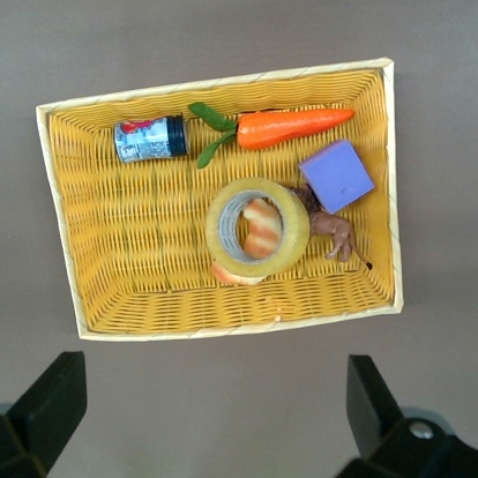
If the purple cube seen at <335, 174> were shoved straight away from the tape, which way would it slide in the camera's view, right or left? right
If this photo were rotated a full 360 degrees, would the tape end up to the left or right of the purple cube seen at <335, 174>? left
A crop window starts centred on the image; to bring it closer to the yellow basket seen at <137, 259>, should it slide left or right? left
